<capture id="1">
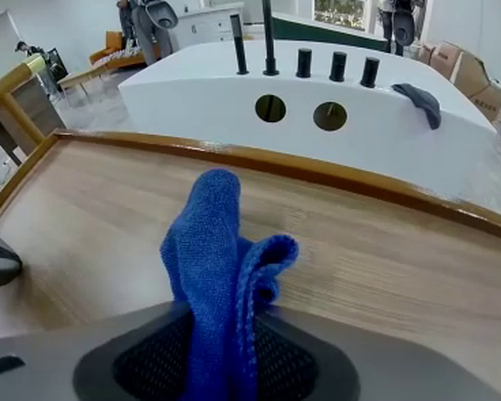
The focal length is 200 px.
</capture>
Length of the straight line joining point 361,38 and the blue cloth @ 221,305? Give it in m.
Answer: 2.312
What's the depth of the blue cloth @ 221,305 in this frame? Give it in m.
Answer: 0.084
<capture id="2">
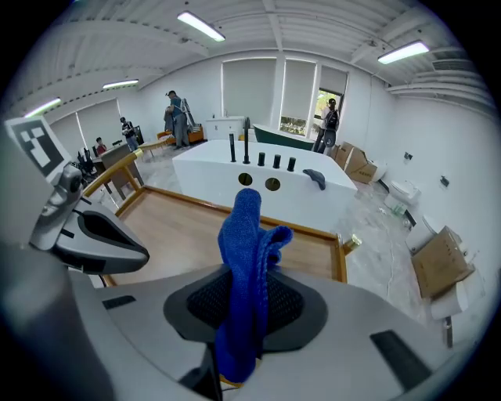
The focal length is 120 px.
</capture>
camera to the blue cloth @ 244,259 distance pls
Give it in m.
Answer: 0.093
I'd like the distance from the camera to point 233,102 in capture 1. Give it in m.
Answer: 0.684
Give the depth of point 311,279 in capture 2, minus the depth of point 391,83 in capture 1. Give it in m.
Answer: -0.502
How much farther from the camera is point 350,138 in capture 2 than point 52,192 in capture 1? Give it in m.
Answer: 2.117
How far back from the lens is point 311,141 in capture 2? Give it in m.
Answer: 2.024
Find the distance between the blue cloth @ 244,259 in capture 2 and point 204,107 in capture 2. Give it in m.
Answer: 4.323
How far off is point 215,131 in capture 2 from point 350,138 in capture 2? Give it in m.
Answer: 3.728
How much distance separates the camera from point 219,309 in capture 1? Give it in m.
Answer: 0.083
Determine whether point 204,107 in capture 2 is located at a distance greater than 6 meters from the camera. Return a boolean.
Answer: false
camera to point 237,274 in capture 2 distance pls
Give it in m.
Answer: 0.090
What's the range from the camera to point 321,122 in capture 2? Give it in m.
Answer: 2.360
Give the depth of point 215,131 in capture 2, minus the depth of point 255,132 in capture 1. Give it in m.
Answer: 2.194
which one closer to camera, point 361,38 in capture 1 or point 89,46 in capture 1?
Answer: point 361,38 in capture 1
